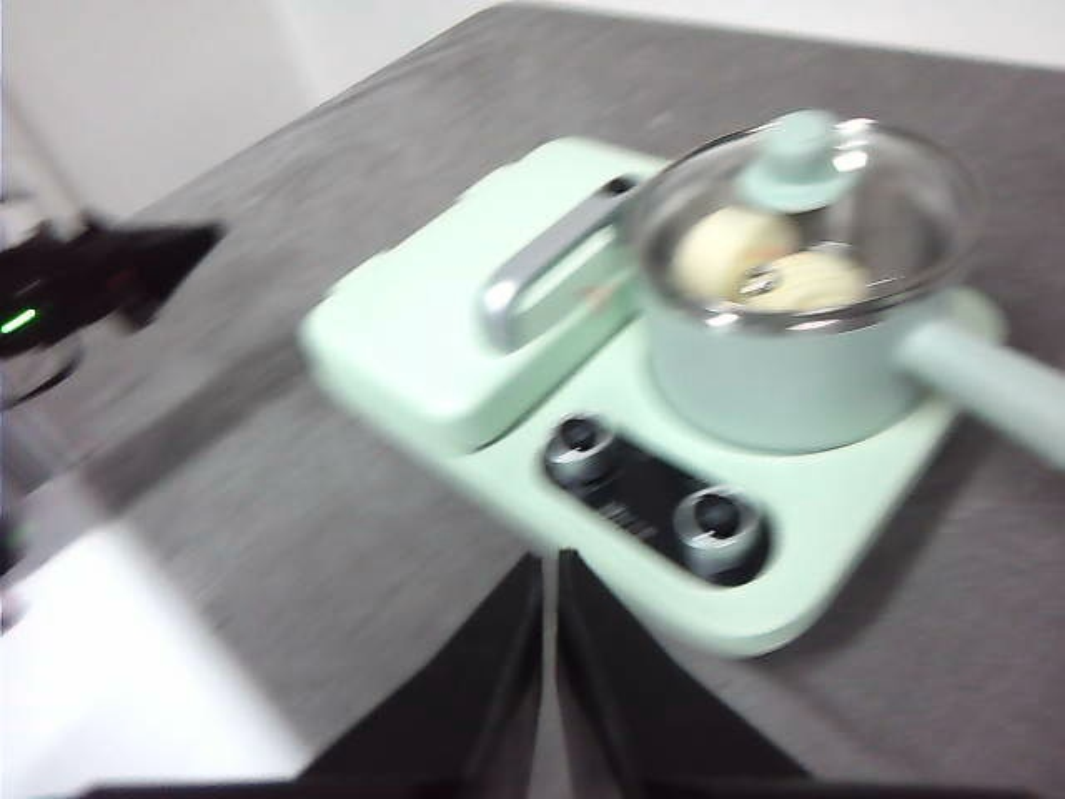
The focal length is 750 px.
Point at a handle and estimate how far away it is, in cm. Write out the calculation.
Location: (1007, 390)
Edges: (978, 414), (1017, 353)
Size in the image = √((1017 - 978)² + (414 - 353)²) = 72 px
Actual size ≈ 2.9 cm
Distance from the camera = focal length · actual size / size in the image = 750 · 2.9 / 72 = 30.2 cm
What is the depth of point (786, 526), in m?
0.348
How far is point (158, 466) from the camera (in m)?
0.542
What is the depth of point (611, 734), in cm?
7.5
